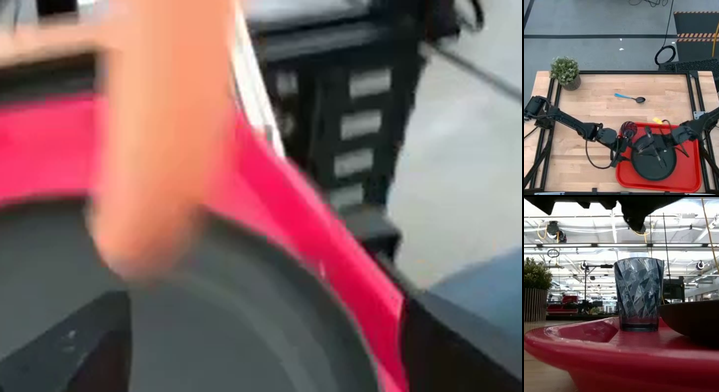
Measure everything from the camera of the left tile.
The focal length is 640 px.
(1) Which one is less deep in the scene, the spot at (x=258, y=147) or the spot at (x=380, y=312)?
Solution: the spot at (x=380, y=312)
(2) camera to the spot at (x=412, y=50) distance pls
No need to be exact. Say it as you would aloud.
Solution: six hundred three millimetres
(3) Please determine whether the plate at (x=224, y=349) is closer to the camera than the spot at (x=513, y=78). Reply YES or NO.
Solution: YES
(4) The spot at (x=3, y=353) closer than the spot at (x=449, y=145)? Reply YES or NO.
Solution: YES
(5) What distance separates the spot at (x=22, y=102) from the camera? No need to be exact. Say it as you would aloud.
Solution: four hundred sixty millimetres
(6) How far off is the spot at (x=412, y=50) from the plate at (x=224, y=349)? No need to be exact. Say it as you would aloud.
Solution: four hundred three millimetres
